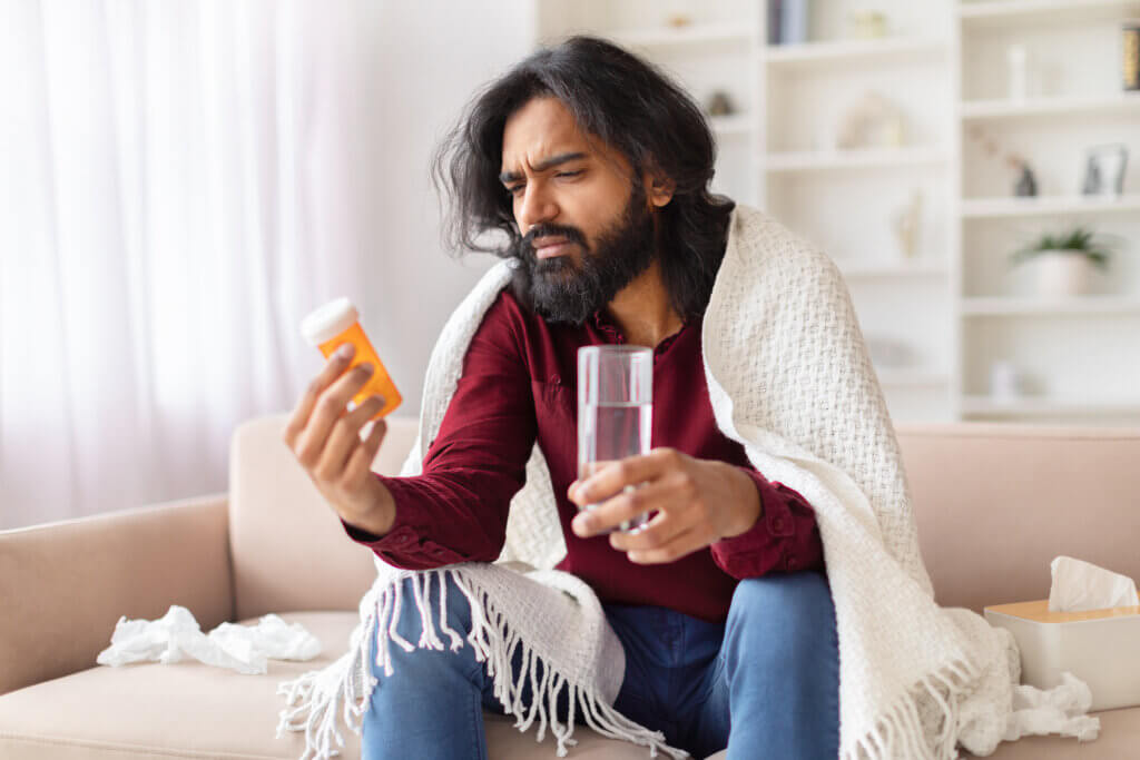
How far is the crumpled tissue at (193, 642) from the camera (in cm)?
152.9
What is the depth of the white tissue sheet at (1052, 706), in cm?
118.5
